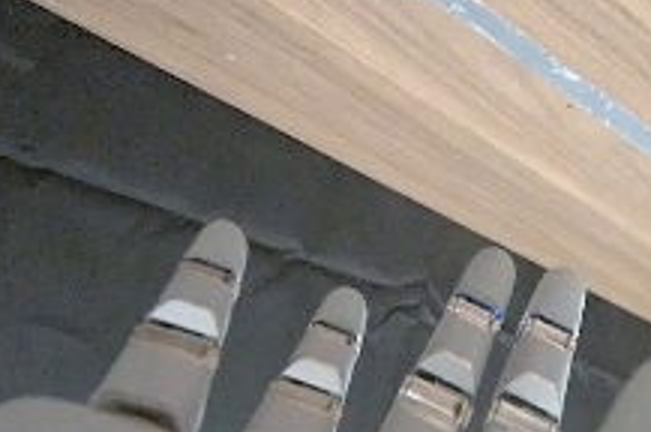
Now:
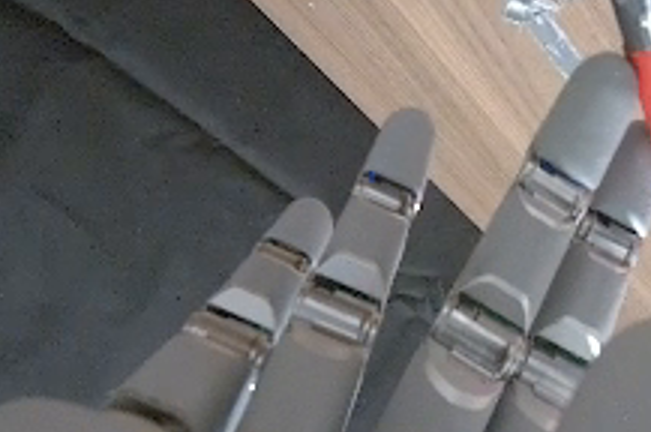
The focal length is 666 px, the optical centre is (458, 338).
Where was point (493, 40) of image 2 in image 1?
[402, 22]
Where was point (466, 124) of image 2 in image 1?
[406, 117]
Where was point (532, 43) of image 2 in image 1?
[436, 8]
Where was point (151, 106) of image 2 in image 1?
[111, 204]
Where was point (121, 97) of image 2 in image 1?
[81, 205]
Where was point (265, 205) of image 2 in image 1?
hidden
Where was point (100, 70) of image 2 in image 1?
[55, 186]
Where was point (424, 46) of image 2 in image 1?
[342, 54]
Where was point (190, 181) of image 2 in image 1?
[167, 262]
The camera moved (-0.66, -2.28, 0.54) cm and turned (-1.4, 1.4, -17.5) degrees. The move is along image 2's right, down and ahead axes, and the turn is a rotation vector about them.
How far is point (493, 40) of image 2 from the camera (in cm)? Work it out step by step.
In image 1: (402, 22)
Lens distortion: small, but non-square pixels can throw off triangulation
Estimated depth: about 31.0 cm
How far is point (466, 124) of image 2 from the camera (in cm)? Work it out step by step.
In image 1: (406, 117)
Lens distortion: small, but non-square pixels can throw off triangulation
Estimated depth: about 41.6 cm
